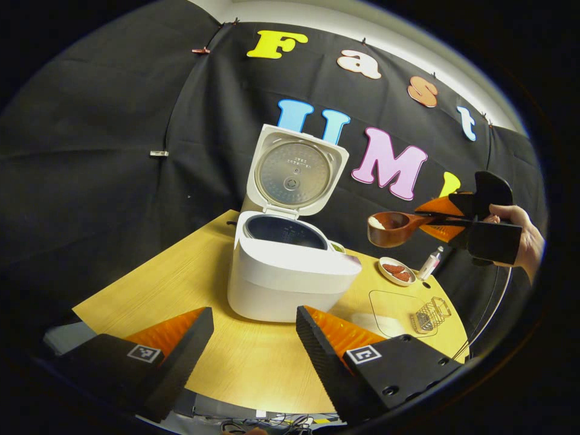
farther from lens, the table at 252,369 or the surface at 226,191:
surface at 226,191
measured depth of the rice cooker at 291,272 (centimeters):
27.4
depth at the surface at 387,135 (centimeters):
76.1
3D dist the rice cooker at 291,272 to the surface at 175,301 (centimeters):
25.0
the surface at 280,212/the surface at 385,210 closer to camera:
surface at 280,212
